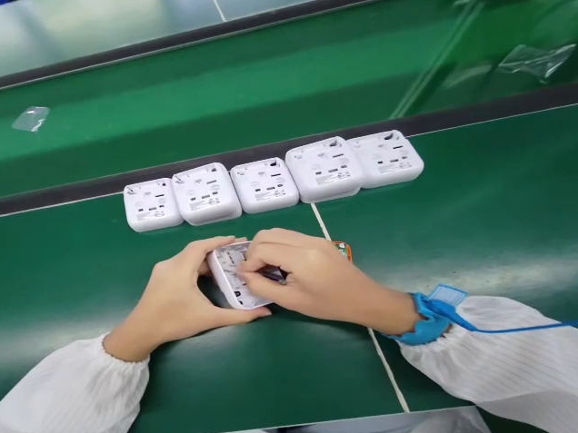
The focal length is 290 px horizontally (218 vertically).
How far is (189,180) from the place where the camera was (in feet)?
1.029

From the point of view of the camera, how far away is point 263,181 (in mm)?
333

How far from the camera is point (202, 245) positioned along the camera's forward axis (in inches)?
9.24

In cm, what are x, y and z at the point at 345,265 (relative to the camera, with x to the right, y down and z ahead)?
(4.1, 4.9, 23.0)

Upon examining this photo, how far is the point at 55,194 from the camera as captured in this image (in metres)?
0.318

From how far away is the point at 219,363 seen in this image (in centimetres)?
23.8

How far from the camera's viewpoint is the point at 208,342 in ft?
0.812

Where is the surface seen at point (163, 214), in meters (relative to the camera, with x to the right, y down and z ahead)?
(-0.136, -0.006, 0.298)

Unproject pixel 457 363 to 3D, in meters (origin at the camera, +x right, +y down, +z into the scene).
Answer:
(0.115, 0.136, 0.216)

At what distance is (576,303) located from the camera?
1.077 ft

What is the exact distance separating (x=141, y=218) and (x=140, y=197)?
0.037m

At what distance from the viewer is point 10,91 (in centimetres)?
43.0

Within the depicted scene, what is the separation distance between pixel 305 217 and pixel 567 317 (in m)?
0.263

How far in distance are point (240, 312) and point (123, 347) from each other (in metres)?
0.105

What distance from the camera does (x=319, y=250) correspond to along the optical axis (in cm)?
22.2
